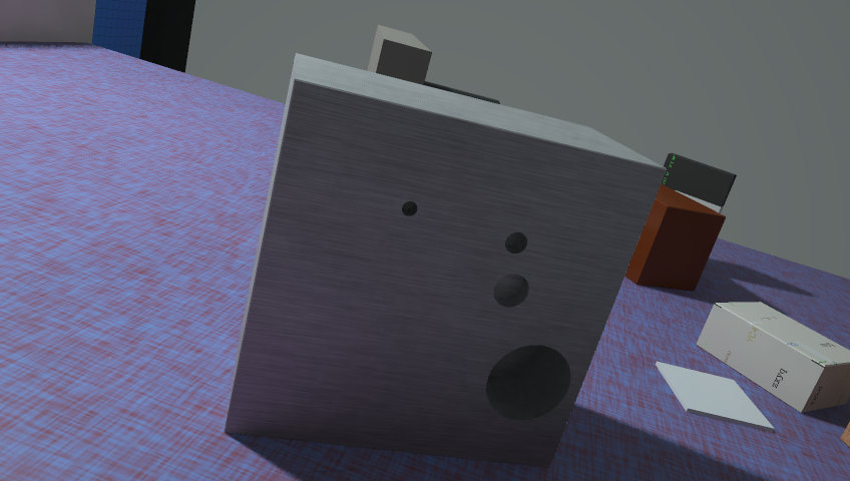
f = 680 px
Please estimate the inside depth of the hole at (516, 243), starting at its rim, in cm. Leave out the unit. 0.8
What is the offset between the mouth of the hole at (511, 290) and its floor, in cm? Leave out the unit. 0.8
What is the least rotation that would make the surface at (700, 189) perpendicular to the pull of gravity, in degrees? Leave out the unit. 90
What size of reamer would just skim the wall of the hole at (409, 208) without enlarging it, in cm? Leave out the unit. 0.6
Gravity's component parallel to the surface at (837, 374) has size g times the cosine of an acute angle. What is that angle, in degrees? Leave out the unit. 0
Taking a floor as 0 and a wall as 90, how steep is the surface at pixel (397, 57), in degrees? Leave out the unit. 90
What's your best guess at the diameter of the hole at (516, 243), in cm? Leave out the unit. 0.9
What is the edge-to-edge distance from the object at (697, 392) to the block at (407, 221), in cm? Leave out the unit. 11.1
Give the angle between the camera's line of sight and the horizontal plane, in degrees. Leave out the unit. 18
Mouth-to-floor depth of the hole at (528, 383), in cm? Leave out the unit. 3.5
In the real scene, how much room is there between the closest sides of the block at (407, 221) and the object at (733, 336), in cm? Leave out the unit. 19.5
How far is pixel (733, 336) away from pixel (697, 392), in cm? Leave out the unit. 7.9
